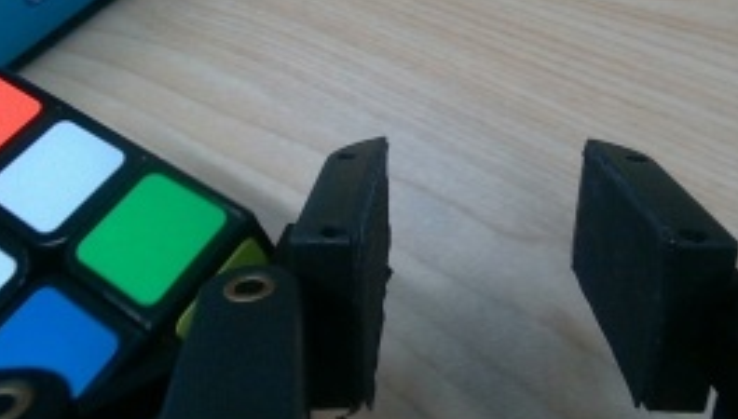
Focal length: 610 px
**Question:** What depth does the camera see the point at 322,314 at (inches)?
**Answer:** 3.0in

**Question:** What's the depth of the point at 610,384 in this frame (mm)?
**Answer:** 115mm

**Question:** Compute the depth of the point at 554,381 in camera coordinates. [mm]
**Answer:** 117mm

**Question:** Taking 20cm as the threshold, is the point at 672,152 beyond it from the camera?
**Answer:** No

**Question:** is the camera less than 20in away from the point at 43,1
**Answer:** Yes

